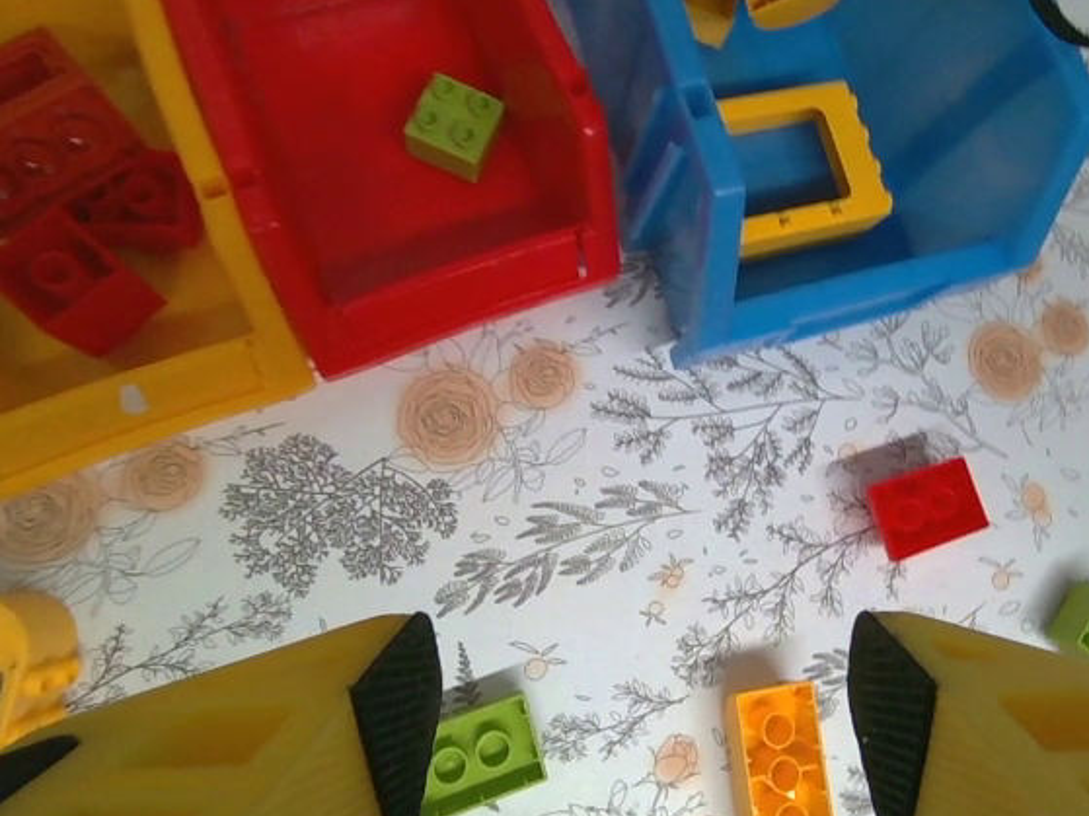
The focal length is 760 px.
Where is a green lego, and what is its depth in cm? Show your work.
Location: (478, 754)
Endpoints: (448, 715), (490, 800)
Apparent size = √((490 − 448)² + (800 − 715)²) = 95 px
Physical size ≈ 3.4 cm
Depth = focal length × physical size ÷ apparent size = 760 × 3.4 ÷ 95 = 27.2 cm
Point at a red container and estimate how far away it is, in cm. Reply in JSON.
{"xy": [449, 302], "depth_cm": 27.8}
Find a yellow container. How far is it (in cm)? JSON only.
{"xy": [156, 390], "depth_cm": 25.0}
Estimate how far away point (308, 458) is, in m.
0.29
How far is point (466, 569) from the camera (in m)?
0.29
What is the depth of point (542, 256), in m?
0.28
